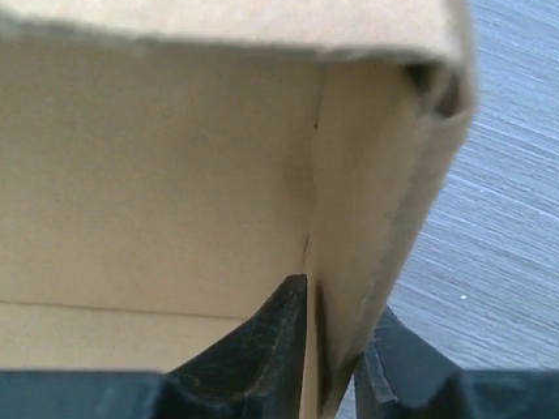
left or right from the jaws to the cardboard at pixel (187, 112)	left
remaining TCP advance to the cardboard at pixel (187, 112)	3.8 cm
